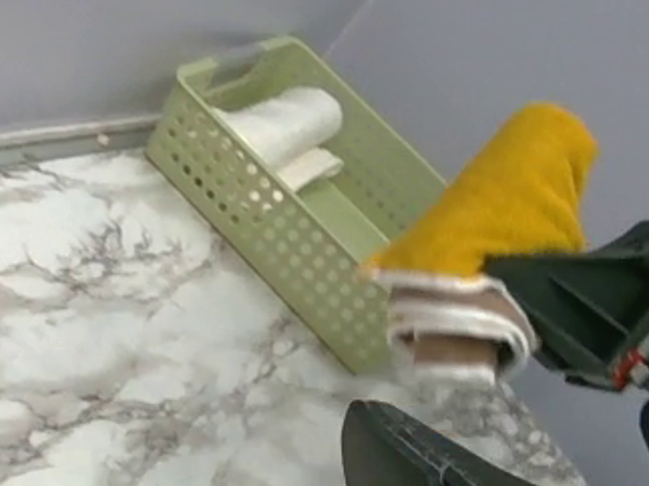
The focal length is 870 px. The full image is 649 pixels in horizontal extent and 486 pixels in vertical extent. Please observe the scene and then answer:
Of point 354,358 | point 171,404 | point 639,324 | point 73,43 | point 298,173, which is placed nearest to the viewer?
point 639,324

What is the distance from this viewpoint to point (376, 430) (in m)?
0.135

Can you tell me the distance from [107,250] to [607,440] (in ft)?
1.632

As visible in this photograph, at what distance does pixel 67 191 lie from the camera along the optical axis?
0.662 metres

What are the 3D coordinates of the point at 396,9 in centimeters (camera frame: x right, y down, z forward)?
(6.5, -23.0, 91.6)

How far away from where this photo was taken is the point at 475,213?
47.4cm

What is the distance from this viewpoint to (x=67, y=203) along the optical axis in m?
0.653

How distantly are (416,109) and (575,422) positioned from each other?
33.6 cm

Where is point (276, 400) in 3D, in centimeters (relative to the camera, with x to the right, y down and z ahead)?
(-3.7, 11.8, 65.6)

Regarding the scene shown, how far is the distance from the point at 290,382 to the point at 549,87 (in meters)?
0.371

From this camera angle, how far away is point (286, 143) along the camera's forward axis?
0.782 m

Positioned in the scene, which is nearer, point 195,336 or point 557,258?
point 557,258

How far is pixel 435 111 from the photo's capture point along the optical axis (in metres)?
0.910

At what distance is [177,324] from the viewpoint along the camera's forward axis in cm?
64.3

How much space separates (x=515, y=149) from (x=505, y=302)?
3.12 inches

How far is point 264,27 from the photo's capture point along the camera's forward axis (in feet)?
2.710

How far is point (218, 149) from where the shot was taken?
0.711m

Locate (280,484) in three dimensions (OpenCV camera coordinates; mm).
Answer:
(-31, 169, 605)

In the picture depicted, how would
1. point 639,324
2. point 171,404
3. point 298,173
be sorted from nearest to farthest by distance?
1. point 639,324
2. point 171,404
3. point 298,173

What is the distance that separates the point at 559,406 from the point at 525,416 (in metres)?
0.038

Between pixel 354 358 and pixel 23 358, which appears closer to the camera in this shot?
pixel 23 358

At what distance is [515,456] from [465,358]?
37.1 cm

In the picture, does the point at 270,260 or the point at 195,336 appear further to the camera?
the point at 270,260
